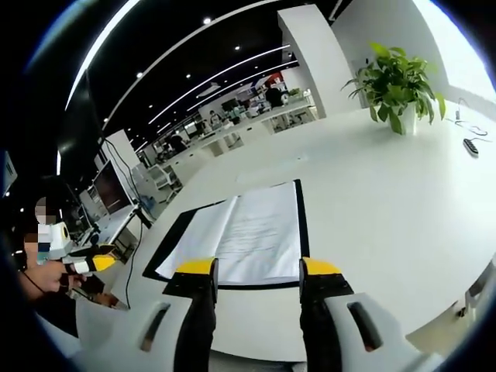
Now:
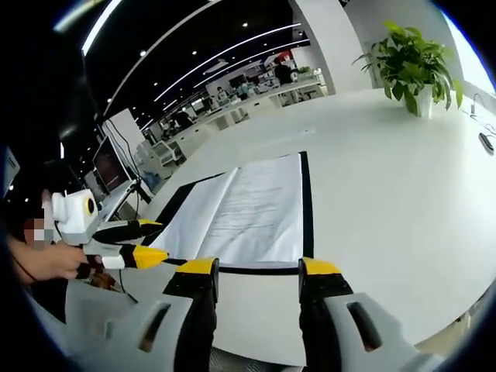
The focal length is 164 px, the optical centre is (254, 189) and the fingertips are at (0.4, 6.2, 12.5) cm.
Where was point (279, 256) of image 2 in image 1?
[282, 272]
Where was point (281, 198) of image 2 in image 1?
[281, 223]
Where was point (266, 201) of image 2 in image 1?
[267, 226]
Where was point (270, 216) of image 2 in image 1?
[271, 240]
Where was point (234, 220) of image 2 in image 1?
[239, 244]
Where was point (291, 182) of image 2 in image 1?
[288, 209]
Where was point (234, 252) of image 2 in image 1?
[241, 272]
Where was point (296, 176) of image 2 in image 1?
[292, 203]
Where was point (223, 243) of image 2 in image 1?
[230, 265]
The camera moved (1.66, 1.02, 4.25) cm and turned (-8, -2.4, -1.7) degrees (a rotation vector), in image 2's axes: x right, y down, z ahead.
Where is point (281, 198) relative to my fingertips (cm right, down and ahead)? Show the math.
In image 1: (281, 223)
Lens distortion: small
With the camera's turn undone = (281, 223) rotated by (8, 2.4, 1.7) degrees = (287, 201)
Shift in x = 287 - 281 = 6 px, too small to triangulate
Estimated depth ≈ 30.0 cm
Right of the camera ≈ 5.1 cm
Down from the camera ≈ 1.6 cm
Offset = (right, down, depth) - fingertips = (5.1, 1.6, 30.0) - (0.4, 6.2, 12.5) = (4.7, -4.6, 17.5) cm
If I closed now, would that point be between the fingertips? no
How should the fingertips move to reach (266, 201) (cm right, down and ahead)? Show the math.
In image 1: (267, 226)
Lens distortion: small
With the camera's turn undone = (267, 226) rotated by (8, 2.4, 1.7) degrees = (273, 203)
Shift in x = 273 - 266 = 7 px, too small to triangulate
Estimated depth ≈ 31.1 cm
Right of the camera = (x - centre x) × depth / focal length = (266 - 254) × 31.1 / 164 = 2.3 cm
Down from the camera = (y - centre y) × depth / focal length = (201 - 189) × 31.1 / 164 = 2.3 cm
Offset = (right, down, depth) - fingertips = (2.3, 2.3, 31.1) - (0.4, 6.2, 12.5) = (1.9, -3.9, 18.6) cm
If I closed now, would that point be between the fingertips? no
